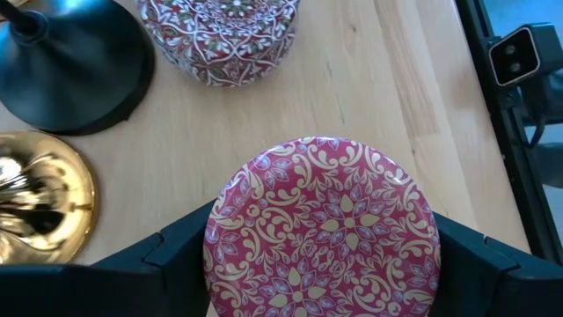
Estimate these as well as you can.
<question>Suppose the gripper slides to the right. Is it moving toward the black candle stick holder at pixel <75, 70>? Reply YES or NO.</question>
<answer>NO.</answer>
<question>Which horizontal side of the mauve round at pixel <221, 40> does the robot's hand occupy in the photo?</question>
<answer>right</answer>
<question>vertically in the picture, does the black candle stick holder at pixel <75, 70> go down or up to reach the pink round at pixel <321, 224>?</question>
<answer>down</answer>
